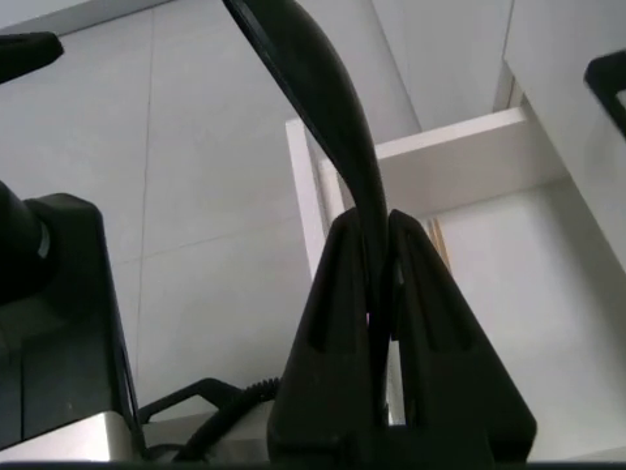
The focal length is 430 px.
Judging by depth only, is the point at <222, 25> nearer to the viewer than the point at <227, 229>? Return a boolean. false
Calculate the distance from the point at <227, 229> to the point at <68, 219>. Tell me briefly. Around 0.660 m.
Kindly provide the distance between the point at <204, 107> and the point at <594, 281>. Tell me briefly. About 1.105 m.
What's the distance to the point at <68, 219> from the camera position? Tell me briefly. Maybe 0.393 m.
Please determine whether the point at <204, 107> is closer to the camera than the point at <497, 253>. Return a boolean. false
If you measured straight from the point at <86, 150> to the point at <497, 253> with a ruler, what would you get? Tell me briefly. approx 1.259 m
